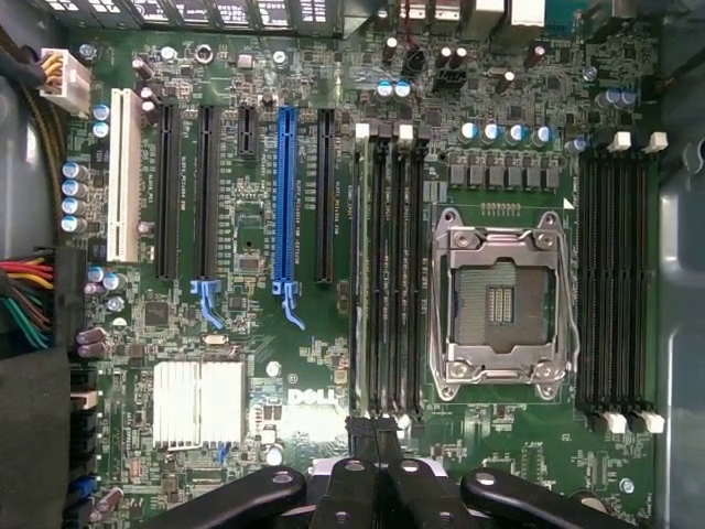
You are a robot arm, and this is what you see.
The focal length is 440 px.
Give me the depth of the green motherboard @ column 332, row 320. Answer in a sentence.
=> That's 23.3 cm.
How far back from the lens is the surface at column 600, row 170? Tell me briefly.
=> Approximately 23.7 cm.
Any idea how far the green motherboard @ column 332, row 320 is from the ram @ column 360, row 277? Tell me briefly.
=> Best guess: 2.8 cm.
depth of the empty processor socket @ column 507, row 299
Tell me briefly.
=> Somewhere near 23.6 cm.
